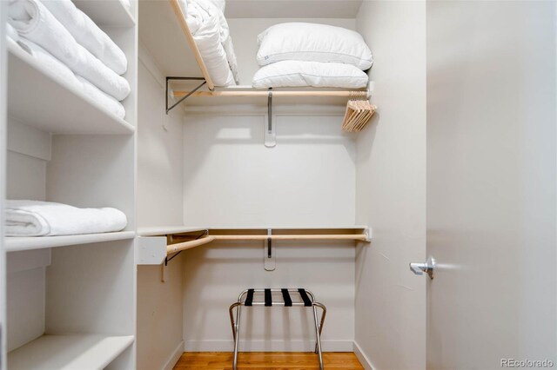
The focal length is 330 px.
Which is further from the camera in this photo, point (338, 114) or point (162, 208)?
point (338, 114)

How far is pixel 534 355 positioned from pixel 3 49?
94 cm

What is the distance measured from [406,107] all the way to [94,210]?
131 cm

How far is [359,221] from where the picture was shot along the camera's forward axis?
7.63 feet

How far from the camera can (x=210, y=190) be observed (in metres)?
2.42

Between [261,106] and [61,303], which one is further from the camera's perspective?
[261,106]

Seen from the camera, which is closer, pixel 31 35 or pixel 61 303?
pixel 31 35

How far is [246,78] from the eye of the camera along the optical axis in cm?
243

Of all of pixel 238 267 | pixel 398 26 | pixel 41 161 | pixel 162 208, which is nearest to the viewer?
pixel 41 161

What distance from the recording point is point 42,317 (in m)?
0.97

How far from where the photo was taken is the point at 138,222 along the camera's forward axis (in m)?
1.60

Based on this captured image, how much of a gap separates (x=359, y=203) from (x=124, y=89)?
1.73m

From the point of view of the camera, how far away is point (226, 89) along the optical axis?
2082mm

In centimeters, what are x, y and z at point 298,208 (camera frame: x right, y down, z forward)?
(15, 17, 244)

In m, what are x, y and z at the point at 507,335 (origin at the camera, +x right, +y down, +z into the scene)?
(0.44, 0.29, 0.62)

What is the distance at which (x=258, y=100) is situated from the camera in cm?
227

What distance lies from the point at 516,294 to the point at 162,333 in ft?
6.10

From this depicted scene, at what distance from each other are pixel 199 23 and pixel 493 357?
1507 mm

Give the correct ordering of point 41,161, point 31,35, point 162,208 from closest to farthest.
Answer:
point 31,35 → point 41,161 → point 162,208

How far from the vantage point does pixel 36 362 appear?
0.79 meters

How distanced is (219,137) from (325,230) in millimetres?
1042

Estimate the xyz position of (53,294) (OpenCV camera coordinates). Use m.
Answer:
(-0.68, 0.33, 0.98)

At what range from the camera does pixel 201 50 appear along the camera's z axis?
1.56 meters
